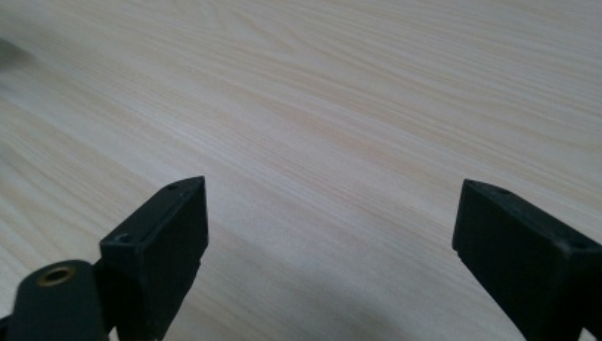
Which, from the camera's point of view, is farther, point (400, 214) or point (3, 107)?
point (3, 107)

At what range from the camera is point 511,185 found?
0.168 m

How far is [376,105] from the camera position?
0.198m

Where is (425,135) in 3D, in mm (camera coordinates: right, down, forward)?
(72, -21, 187)

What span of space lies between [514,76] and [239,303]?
237mm

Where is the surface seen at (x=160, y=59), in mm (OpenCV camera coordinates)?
(-93, -73, 209)

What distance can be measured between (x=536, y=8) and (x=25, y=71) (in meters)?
0.406

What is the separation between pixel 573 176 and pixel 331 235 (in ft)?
0.464

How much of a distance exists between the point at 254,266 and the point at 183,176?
58 mm

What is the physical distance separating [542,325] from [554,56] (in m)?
0.265

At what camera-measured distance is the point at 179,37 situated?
0.738 feet

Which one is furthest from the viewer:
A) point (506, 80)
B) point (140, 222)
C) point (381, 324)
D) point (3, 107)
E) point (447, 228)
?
point (506, 80)

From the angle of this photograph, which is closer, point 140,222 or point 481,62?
point 140,222

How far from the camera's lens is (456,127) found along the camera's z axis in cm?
19.2

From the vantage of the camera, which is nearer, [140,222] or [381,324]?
[140,222]

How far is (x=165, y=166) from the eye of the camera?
0.160 m

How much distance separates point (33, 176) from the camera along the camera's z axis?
0.495 feet

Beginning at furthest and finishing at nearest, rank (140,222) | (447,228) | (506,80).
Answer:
(506,80) → (447,228) → (140,222)

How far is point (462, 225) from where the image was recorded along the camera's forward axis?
0.088 meters

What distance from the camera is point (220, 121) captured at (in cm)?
18.0

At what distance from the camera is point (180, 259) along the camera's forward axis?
8.0 cm

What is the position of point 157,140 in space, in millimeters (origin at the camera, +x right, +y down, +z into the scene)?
(-76, -16, 169)

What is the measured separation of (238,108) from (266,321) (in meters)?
0.117
